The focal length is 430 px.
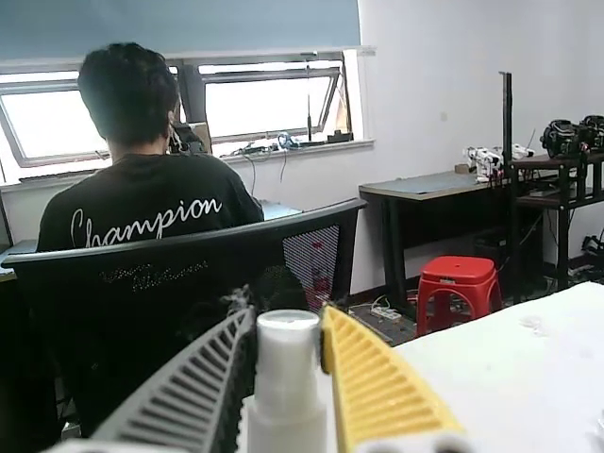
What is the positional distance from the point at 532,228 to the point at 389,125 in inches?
36.35

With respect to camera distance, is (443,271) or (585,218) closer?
(443,271)

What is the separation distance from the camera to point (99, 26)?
1.743 m

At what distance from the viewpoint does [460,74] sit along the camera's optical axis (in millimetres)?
2416

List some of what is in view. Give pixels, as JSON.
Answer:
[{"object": "black chair", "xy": [189, 273]}]

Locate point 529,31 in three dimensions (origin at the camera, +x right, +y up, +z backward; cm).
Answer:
(132.6, 114.8, -248.6)

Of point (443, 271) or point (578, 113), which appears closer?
point (443, 271)

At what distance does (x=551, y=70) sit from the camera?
2.585 meters

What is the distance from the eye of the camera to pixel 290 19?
6.503 ft

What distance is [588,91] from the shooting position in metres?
2.657

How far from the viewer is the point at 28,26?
1.666 m

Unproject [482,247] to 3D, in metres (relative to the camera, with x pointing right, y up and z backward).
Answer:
(0.984, -0.103, -2.328)

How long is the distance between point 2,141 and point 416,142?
2.013 meters

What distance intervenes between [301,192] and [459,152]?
97.7 cm

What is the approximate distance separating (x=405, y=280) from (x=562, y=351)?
1.882m

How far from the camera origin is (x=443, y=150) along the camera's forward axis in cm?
244.9

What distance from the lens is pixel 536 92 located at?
2.580 metres

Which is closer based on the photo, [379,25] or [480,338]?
[480,338]
